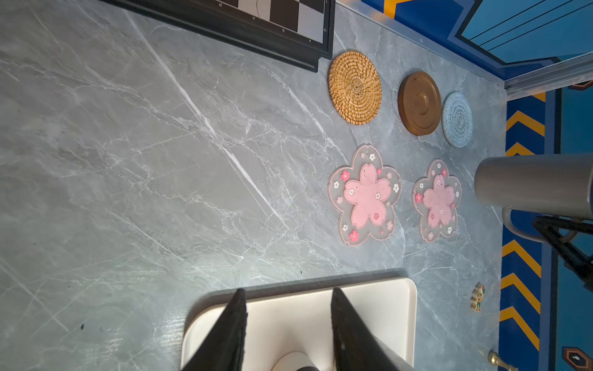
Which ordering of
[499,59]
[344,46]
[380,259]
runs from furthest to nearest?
[499,59] > [380,259] > [344,46]

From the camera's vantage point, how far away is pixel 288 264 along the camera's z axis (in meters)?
0.289

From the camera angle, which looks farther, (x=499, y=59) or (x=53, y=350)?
(x=499, y=59)

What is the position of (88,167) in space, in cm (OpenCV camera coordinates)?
(-19.5, -1.3, 20.3)

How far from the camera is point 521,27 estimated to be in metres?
0.403

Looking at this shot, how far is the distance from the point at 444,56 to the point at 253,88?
1.413 ft

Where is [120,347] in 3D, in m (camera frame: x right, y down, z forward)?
(-0.173, 0.160, 0.214)

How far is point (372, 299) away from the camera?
34.9 centimetres

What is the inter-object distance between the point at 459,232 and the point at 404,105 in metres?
0.299

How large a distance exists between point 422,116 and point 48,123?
0.515 metres

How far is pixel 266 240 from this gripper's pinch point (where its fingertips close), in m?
0.186

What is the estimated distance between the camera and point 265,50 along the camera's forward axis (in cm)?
26.9

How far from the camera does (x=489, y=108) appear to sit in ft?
1.657

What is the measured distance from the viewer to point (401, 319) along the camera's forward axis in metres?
0.378

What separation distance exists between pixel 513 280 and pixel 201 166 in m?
0.821

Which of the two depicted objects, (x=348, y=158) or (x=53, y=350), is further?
(x=348, y=158)

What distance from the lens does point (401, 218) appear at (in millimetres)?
381

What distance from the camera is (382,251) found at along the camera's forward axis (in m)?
0.362

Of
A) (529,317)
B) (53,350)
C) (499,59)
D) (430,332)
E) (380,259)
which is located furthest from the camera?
(529,317)

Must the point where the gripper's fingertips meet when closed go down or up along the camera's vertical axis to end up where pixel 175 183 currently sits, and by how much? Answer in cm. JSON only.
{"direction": "up", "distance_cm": 4.9}

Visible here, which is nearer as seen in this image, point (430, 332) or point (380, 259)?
point (380, 259)

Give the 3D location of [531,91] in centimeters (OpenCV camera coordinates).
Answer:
(64.0, -22.3, 54.8)

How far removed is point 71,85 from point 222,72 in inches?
5.63

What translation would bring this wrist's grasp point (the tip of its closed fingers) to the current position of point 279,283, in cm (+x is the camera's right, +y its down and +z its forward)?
(-1.3, 7.8, 18.9)

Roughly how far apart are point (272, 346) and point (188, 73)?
33.6 centimetres

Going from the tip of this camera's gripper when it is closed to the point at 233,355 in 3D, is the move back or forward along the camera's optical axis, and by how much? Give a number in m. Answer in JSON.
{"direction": "back", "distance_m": 0.019}

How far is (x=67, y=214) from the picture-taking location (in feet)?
0.645
